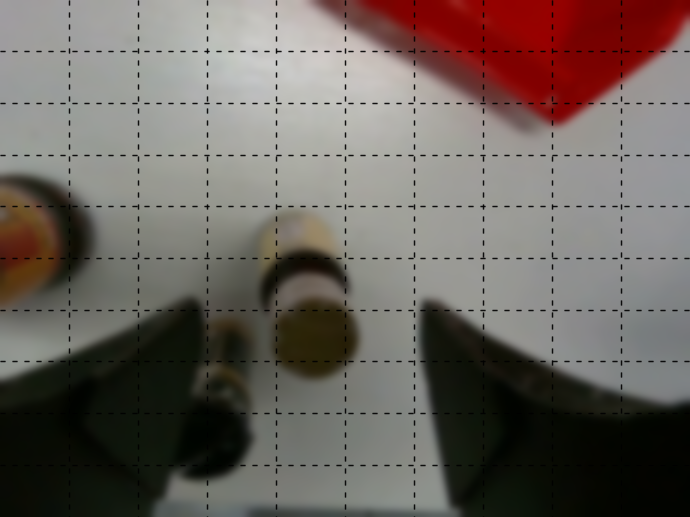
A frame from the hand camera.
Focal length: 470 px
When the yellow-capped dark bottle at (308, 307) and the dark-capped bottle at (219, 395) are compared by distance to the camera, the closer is the yellow-capped dark bottle.
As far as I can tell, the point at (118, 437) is 90 mm from the camera.
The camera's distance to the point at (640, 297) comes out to 337 mm.
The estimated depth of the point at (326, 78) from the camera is 270 mm.
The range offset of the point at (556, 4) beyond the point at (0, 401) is 213 mm.
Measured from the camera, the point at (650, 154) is 313 mm away.
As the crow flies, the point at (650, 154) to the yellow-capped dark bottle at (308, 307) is 286 mm.
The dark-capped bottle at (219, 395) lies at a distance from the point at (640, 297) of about 300 mm.
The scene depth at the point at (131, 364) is 95 mm.
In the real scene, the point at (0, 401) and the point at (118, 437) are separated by 29 mm, point to point.
